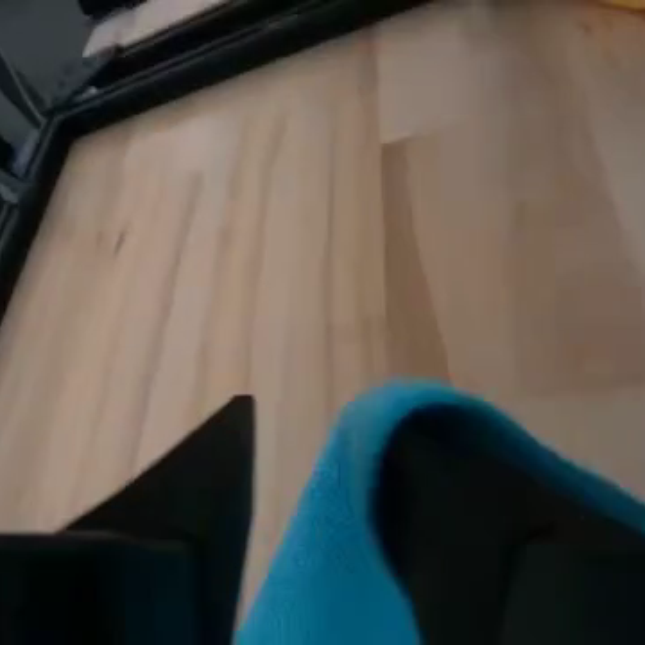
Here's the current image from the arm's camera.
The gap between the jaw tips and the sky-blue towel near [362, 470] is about 10 mm.
